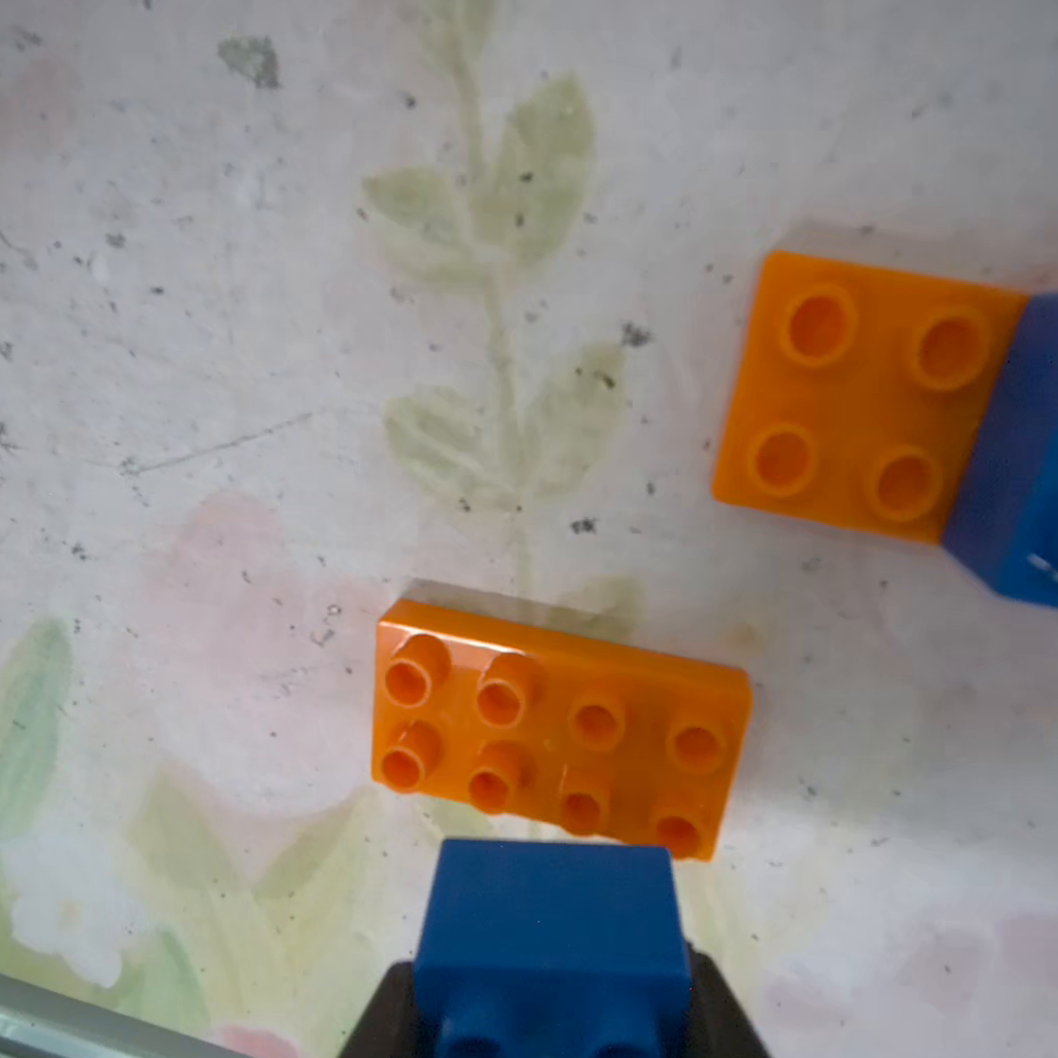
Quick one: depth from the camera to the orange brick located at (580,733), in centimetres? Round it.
Estimated at 11 centimetres.
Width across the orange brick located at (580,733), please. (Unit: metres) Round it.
I'd estimate 0.03 metres.
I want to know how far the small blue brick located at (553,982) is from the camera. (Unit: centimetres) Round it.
8 centimetres.
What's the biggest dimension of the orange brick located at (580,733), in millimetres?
I'd put the orange brick located at (580,733) at 61 millimetres.
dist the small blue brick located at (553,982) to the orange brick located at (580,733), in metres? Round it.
It's about 0.04 metres.
